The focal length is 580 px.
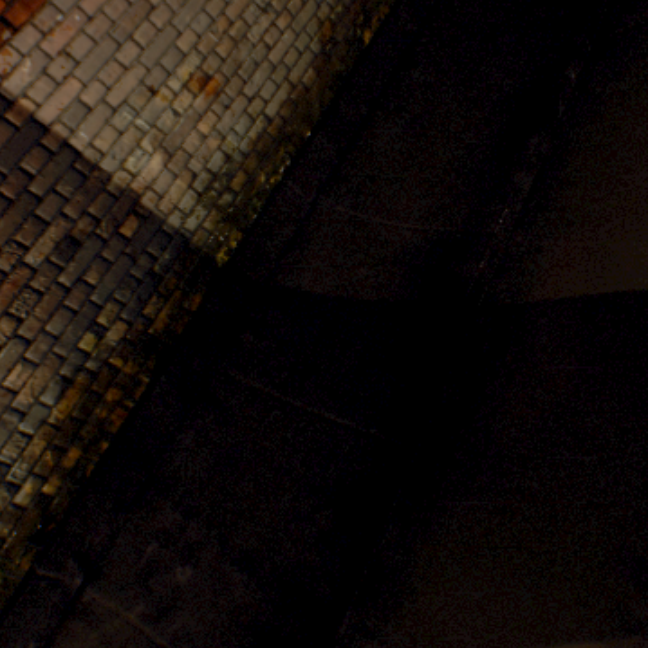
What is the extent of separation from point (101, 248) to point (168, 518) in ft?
4.92

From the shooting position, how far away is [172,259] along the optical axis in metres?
3.61

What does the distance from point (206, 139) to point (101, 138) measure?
1.95 ft

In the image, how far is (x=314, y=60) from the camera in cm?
398

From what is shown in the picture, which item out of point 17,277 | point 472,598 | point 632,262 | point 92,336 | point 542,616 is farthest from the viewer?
point 92,336

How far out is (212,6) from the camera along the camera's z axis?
352 cm

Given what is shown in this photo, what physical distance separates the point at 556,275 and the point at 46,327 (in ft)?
8.66

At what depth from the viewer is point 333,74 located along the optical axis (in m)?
4.09

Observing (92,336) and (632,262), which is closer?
(632,262)

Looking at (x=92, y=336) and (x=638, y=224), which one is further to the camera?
(x=92, y=336)

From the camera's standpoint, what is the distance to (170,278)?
142 inches

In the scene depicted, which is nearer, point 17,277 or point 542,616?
point 542,616

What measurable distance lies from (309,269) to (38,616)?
88.3 inches

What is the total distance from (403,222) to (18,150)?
81.9 inches

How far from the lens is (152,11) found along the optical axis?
3.34 meters

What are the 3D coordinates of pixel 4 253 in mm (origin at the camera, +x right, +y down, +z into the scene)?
(-1536, -380, 3133)

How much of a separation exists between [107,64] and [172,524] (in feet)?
8.20

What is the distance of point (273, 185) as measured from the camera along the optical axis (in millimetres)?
3925

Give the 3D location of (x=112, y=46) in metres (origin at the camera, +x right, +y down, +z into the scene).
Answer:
(-1.13, -1.55, 3.25)

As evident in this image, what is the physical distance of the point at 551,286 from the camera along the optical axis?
276cm

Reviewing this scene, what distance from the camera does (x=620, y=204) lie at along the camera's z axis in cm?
269

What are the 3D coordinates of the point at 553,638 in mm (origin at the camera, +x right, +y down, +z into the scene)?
(809, 1077, 2038)

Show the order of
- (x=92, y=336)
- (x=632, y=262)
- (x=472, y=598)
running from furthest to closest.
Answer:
(x=92, y=336) > (x=632, y=262) > (x=472, y=598)
